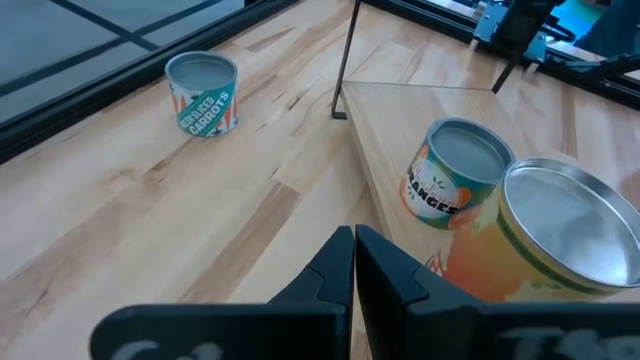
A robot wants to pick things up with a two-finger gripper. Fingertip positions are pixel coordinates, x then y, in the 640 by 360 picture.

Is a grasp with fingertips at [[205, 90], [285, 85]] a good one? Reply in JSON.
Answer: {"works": false, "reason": "finger_hits_object"}

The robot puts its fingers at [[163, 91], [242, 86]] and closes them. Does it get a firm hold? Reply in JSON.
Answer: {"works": true}

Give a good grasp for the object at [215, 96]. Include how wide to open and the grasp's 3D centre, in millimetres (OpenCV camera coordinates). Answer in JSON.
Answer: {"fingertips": [[160, 101], [248, 97]], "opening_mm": 85, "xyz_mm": [-119, -85, 327]}

